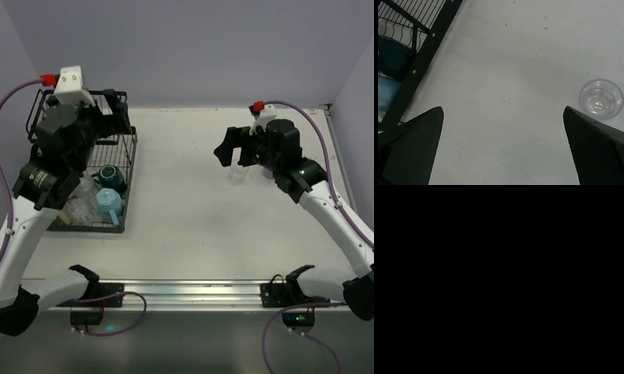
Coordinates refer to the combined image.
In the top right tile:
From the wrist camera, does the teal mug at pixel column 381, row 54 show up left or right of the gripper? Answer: left
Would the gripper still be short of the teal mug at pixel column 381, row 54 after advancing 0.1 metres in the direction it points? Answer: yes
